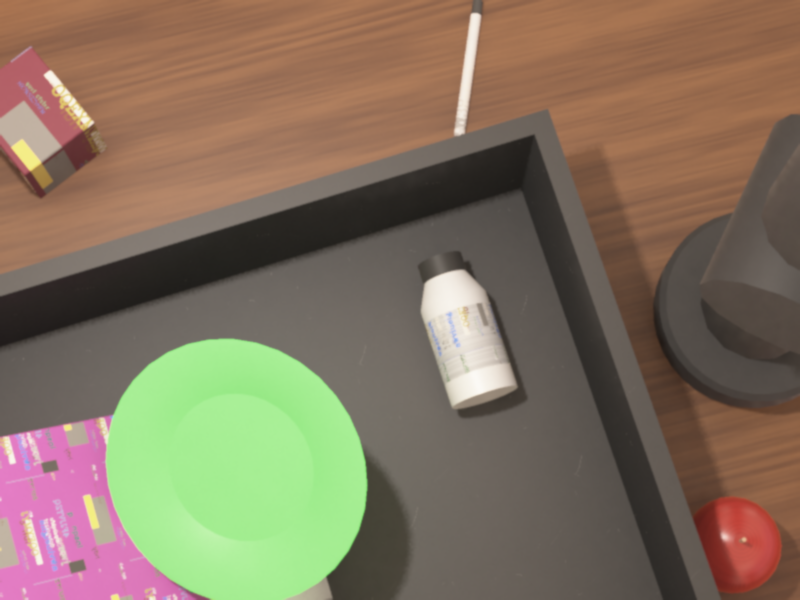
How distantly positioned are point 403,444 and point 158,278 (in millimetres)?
192

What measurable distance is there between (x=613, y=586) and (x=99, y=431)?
341 mm

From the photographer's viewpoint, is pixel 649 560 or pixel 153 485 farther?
pixel 649 560

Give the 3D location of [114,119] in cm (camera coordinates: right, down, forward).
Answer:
(-19.4, -12.3, 119.8)

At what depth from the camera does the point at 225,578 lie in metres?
1.05

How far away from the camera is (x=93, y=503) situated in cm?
105.7

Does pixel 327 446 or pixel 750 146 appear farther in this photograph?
pixel 750 146

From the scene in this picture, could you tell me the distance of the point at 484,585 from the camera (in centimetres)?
112.7

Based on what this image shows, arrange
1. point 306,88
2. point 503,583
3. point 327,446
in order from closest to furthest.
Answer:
point 327,446 → point 503,583 → point 306,88

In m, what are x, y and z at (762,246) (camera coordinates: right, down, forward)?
(0.193, -0.028, 0.936)

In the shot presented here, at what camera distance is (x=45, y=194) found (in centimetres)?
118.4

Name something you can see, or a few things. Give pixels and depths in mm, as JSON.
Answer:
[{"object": "box", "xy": [43, 124], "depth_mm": 1138}, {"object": "pen", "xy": [468, 68], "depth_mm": 1199}]

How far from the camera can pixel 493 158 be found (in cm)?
109.5

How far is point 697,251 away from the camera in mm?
1143

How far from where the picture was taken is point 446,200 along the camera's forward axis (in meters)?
1.16

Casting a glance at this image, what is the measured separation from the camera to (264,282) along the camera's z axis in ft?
3.84

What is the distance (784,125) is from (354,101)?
33.7cm

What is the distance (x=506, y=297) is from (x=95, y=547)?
1.039 ft
